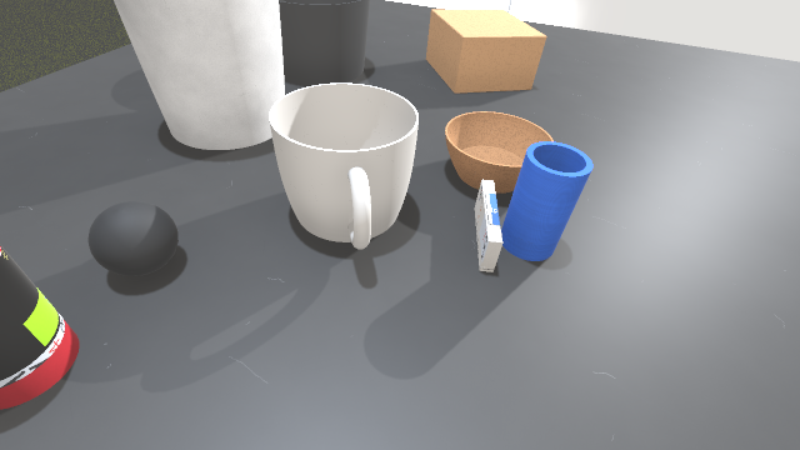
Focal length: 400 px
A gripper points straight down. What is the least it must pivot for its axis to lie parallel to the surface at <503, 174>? around 18 degrees
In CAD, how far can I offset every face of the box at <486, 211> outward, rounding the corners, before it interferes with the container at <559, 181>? around 8 mm
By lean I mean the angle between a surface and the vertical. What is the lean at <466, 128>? around 20 degrees
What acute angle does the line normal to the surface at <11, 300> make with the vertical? around 90 degrees
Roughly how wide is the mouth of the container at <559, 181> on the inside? around 31 mm
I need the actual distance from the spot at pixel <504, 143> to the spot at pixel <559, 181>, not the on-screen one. around 142 mm
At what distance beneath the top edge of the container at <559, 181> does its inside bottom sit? around 65 mm
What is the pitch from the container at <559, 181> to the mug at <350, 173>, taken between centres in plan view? around 131 mm
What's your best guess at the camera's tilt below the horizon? around 42 degrees
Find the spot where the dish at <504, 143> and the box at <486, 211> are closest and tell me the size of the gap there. around 10 mm
